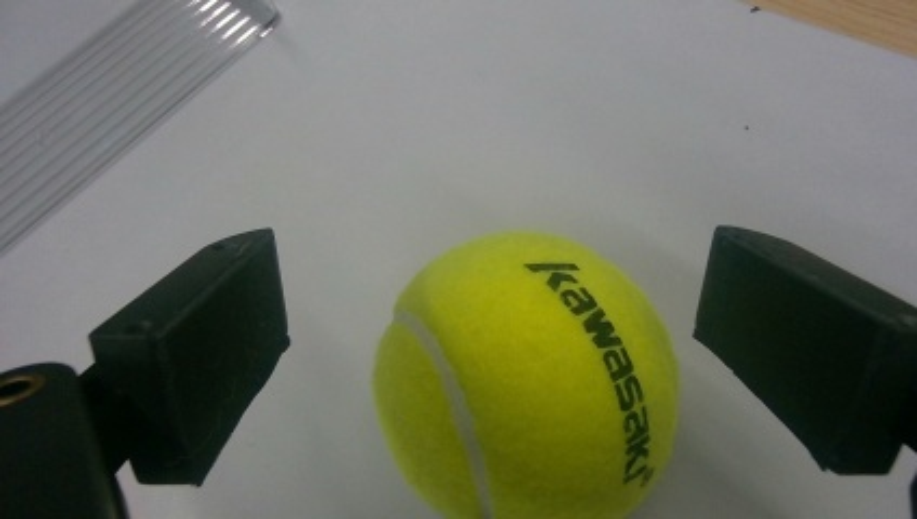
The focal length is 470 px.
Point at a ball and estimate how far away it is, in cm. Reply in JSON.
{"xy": [526, 375], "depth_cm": 7.8}
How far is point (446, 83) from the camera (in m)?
0.197
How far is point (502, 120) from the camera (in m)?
0.184
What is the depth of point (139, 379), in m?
0.061
